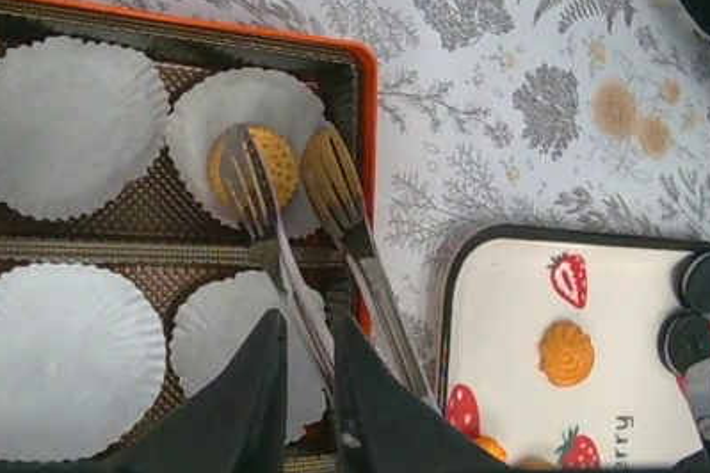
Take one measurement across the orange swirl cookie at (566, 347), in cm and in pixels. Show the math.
Actual size ≈ 4.3 cm
Edges: (566, 320), (566, 386)
Apparent size = 386 - 320 = 66 px
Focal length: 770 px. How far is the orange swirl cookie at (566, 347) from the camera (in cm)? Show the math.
Depth = focal length × actual size / apparent size = 770 × 4.3 / 66 = 50.2 cm
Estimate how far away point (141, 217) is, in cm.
37.9
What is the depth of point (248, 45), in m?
0.38
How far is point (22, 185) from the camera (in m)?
0.35
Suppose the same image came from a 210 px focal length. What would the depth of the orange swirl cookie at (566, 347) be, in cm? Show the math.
Depth = focal length × actual size / apparent size = 210 × 4.3 / 66 = 13.7 cm
